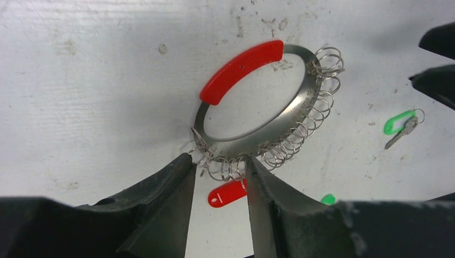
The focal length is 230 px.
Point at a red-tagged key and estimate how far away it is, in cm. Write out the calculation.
Pixel: (229, 192)
Edges: (208, 202), (242, 186)
Apparent size = √((242 - 208)² + (202 - 186)²) = 38 px
Actual size ≈ 3.7 cm
Depth = focal length · actual size / apparent size = 230 · 3.7 / 38 = 22.4 cm
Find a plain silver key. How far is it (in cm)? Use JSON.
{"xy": [411, 123], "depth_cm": 29.3}
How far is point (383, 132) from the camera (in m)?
0.28
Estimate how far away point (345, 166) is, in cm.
28.1
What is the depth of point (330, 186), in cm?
28.6
